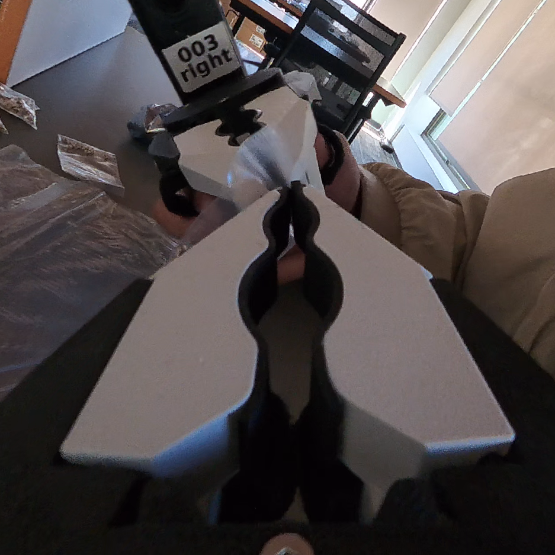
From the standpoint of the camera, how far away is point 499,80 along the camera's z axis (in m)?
3.934

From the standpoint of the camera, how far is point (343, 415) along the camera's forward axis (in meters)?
0.072

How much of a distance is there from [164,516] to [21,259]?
20.9 centimetres

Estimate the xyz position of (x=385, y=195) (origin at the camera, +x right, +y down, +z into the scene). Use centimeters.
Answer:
(8.5, -6.7, 36.6)

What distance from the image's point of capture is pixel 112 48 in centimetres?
53.4

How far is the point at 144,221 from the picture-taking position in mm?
313

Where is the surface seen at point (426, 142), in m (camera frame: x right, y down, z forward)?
(1.552, -1.422, 4.745)

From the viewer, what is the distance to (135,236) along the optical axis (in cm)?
29.6

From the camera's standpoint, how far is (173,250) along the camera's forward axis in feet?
1.007

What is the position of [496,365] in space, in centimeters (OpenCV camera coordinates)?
(3.6, 1.4, 7.8)

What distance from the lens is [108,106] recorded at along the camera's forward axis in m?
0.412

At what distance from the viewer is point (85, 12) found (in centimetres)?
41.6

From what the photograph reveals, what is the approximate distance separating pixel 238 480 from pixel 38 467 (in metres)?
0.154

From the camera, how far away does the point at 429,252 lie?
0.360 metres
